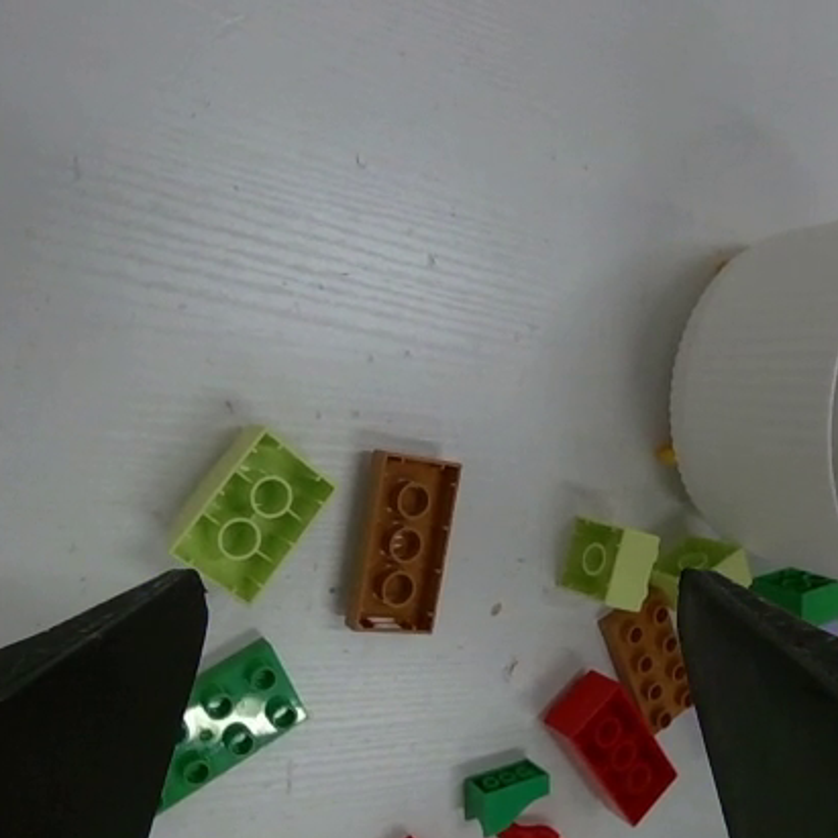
Let me know the depth of the orange-brown studded plate at 412,490. (Unit: centimeters)
~28.8 centimetres

the depth at the red lego at 594,718, in centimeters?
~33.3 centimetres

How much length does the orange-brown studded plate at 412,490 have, in centimeters?
~6.3 centimetres

Range to the orange-brown brick at 639,637, in centimeters?
~34.9 centimetres

